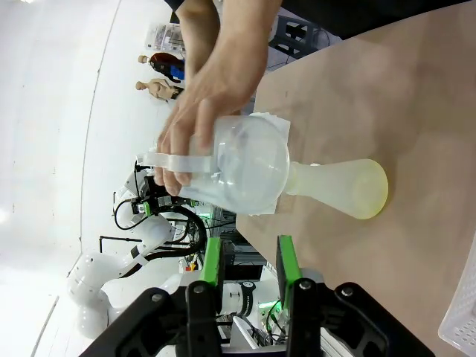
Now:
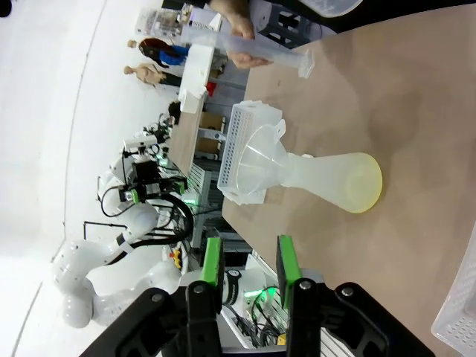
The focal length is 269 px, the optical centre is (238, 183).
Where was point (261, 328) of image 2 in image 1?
[276, 339]
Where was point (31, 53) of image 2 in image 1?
[43, 71]
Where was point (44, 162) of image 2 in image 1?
[59, 178]
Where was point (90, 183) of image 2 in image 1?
[106, 199]
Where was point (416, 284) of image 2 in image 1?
[424, 288]
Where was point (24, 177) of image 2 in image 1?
[39, 192]
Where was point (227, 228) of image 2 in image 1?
[243, 241]
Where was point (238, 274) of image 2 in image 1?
[252, 285]
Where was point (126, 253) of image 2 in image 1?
[140, 265]
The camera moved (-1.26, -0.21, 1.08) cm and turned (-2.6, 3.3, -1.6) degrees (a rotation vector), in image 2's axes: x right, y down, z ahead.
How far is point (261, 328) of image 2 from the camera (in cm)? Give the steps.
Match in image 1: (276, 339)
Lens distortion: too large to triangulate
Depth by eye ≈ 86.2 cm
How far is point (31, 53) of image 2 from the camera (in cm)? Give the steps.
Match in image 1: (43, 71)
Lens distortion: too large to triangulate
Depth by eye ≈ 329.0 cm
